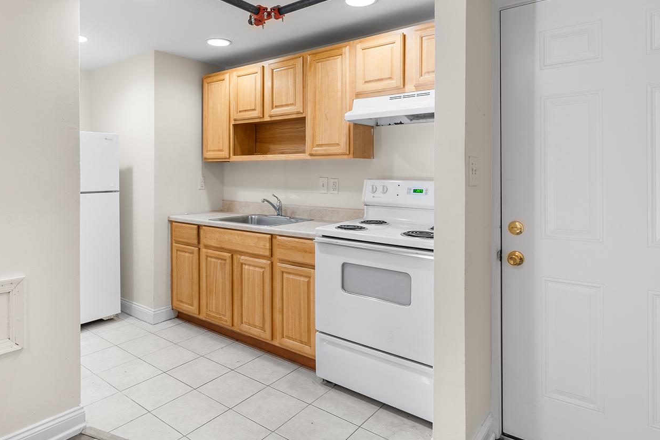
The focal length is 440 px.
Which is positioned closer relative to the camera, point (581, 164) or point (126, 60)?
point (581, 164)

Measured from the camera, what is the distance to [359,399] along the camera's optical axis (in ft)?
8.79

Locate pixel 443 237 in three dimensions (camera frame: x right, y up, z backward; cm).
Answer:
(46, -6, -198)

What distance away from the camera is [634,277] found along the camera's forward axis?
6.69ft

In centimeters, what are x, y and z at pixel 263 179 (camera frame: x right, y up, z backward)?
(-63, 38, -395)

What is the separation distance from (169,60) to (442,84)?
264 centimetres

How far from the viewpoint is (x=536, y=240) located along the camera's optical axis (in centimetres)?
221

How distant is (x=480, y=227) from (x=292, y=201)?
6.42ft

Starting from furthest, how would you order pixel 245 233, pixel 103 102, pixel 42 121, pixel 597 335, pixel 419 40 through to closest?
pixel 103 102, pixel 245 233, pixel 419 40, pixel 597 335, pixel 42 121

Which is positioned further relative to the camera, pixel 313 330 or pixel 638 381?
pixel 313 330

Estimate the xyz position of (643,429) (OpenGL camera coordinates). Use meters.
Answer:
(1.23, -0.83, -2.09)

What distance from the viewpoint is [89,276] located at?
136 inches

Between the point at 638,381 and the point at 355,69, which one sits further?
the point at 355,69

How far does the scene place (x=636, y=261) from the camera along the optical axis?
2.03m

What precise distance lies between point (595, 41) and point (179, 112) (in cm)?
304

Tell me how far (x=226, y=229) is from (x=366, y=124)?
131 cm

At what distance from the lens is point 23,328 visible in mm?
1809

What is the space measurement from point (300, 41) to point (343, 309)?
2.07 meters

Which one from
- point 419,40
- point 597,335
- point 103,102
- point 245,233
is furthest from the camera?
point 103,102

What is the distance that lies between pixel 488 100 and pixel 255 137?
234 cm

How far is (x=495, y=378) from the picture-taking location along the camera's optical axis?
2.35 m

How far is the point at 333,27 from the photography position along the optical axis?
3.04 meters

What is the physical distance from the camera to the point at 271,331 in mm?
3138
